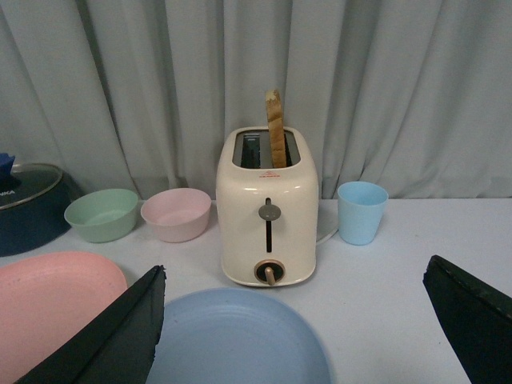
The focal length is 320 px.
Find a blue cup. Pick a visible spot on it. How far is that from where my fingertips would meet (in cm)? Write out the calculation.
Where the fingertips would meet: at (281, 267), depth ≈ 10.0 cm
Blue cup: at (363, 206), depth ≈ 45.6 cm
Forward = object depth - fingertip depth = 45.6 - 10.0 = 35.6 cm
Right of the fingertips ≈ 14.6 cm
Down from the fingertips ≈ -0.8 cm
Total distance = sqrt(forward^2 + right^2 + down^2) = sqrt(35.6^2 + 14.6^2 + (-0.8)^2) = 38.5 cm
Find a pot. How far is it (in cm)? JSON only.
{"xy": [34, 192], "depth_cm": 49.4}
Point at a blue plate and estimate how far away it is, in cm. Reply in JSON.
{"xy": [226, 335], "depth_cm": 36.4}
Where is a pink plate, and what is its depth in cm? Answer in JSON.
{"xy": [52, 292], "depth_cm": 42.6}
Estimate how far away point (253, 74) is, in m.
0.48
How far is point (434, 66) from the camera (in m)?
0.47
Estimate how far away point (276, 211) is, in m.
0.35
